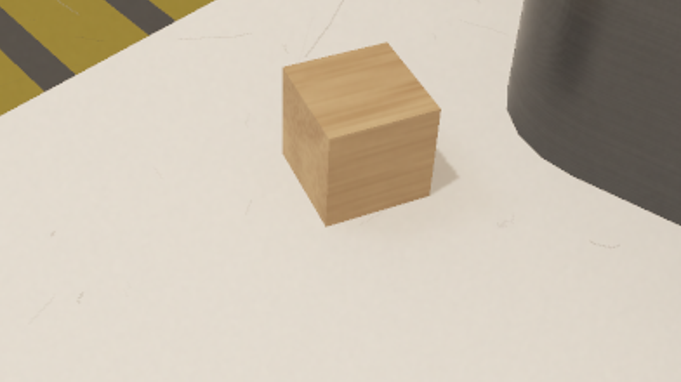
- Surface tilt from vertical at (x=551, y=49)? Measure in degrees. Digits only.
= 0
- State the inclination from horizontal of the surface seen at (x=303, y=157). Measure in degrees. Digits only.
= 90
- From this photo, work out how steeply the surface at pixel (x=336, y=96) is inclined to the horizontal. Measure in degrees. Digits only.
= 0
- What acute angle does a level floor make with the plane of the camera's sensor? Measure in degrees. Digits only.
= 46
